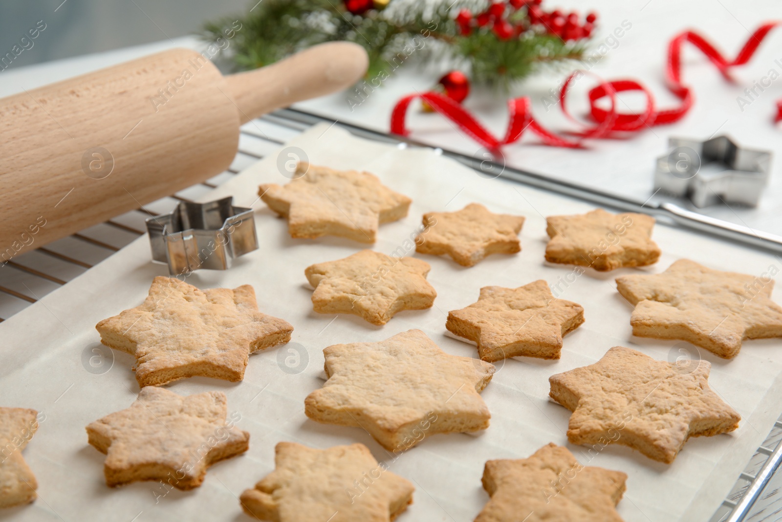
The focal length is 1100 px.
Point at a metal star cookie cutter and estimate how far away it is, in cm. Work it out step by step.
Pixel: (713, 171)
Endpoints: (657, 167), (768, 175)
Span in pixels = sqrt((768 - 657)^2 + (175 - 167)^2) = 111 px
True span ≈ 5.6 cm
Distance from the camera = focal length * true span / span in pixels = 1100 * 5.6 / 111 = 55.5 cm
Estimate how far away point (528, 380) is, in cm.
43.0
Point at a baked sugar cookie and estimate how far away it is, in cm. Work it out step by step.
Pixel: (192, 332)
Endpoints: (101, 336), (293, 327)
Span in pixels = sqrt((293 - 101)^2 + (336 - 327)^2) = 192 px
True span ≈ 7.6 cm
Distance from the camera = focal length * true span / span in pixels = 1100 * 7.6 / 192 = 43.5 cm
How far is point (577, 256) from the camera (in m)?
0.49
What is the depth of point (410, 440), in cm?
40.3
